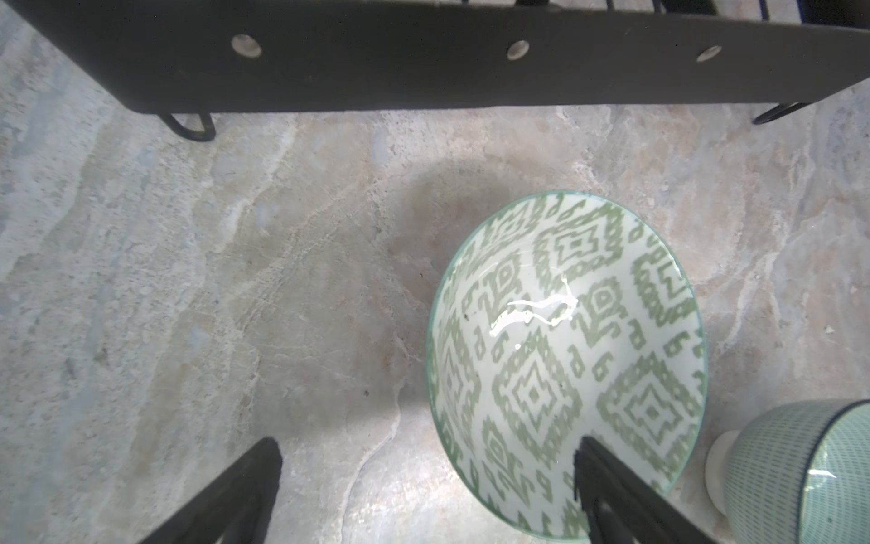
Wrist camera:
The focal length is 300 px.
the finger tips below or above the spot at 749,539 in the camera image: above
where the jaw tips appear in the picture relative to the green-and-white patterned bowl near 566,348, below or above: below
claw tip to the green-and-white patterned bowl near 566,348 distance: 9.7cm
